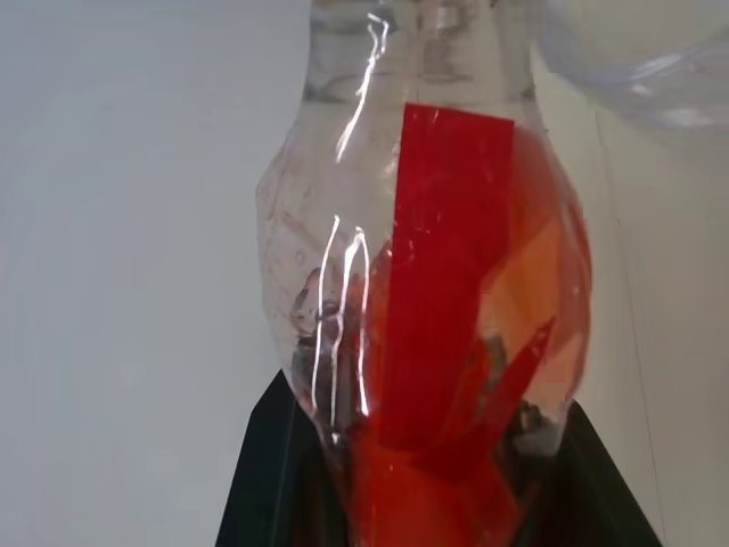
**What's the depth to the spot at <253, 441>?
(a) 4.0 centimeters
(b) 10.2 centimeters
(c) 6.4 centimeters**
c

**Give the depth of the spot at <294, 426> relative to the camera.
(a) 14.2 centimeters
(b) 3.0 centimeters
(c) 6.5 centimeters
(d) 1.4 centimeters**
c

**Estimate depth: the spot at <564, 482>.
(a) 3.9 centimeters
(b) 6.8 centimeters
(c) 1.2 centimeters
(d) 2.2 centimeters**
b

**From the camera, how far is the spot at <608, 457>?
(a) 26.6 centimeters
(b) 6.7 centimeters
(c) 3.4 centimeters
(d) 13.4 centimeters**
b

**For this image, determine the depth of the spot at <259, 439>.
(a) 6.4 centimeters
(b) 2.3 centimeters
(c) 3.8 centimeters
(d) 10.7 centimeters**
a

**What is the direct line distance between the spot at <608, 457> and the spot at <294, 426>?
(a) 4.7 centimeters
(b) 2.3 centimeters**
a

